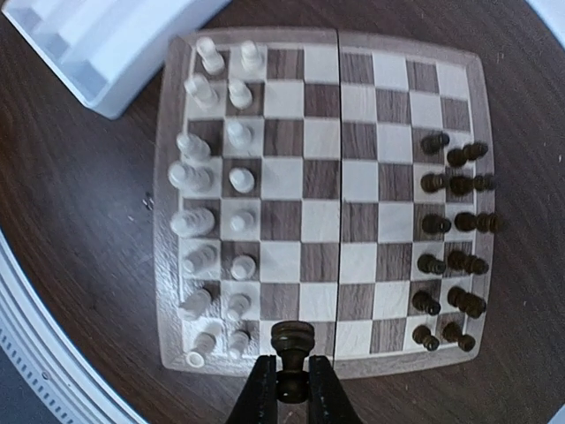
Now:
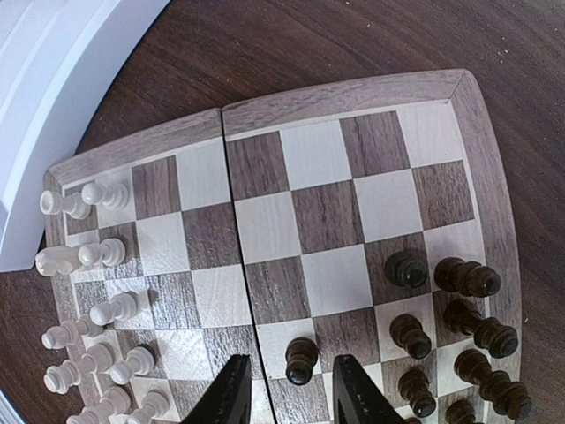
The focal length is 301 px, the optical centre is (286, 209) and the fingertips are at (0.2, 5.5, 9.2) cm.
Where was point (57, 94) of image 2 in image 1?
out of view
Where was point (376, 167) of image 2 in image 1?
[422, 90]
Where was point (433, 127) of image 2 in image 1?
[454, 79]
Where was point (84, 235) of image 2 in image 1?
[211, 85]
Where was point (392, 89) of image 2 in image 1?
[435, 52]
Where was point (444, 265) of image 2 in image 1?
[453, 152]
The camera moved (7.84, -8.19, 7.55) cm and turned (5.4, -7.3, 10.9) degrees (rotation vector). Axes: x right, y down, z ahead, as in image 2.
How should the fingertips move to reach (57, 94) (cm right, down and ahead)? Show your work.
Match in image 1: out of view, so can't triangulate
Estimated depth ≈ 14.8 cm
Right of the camera ≈ -15.2 cm
Down from the camera ≈ -7.7 cm
From the fingertips = (right, down, depth) − fingertips = (-15.2, -7.7, 14.8) − (0.2, 5.5, 9.2) = (-15.4, -13.2, 5.6) cm
If I closed now, would that point be between the fingertips? no
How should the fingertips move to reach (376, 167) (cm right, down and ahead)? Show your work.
Match in image 1: (422, 90)
Lens distortion: too large to triangulate
Estimated depth ≈ 13.8 cm
Right of the camera ≈ 4.3 cm
Down from the camera ≈ -2.0 cm
From the fingertips = (right, down, depth) − fingertips = (4.3, -2.0, 13.8) − (0.2, 5.5, 9.2) = (4.1, -7.5, 4.6) cm
If I closed now, would that point be between the fingertips? no
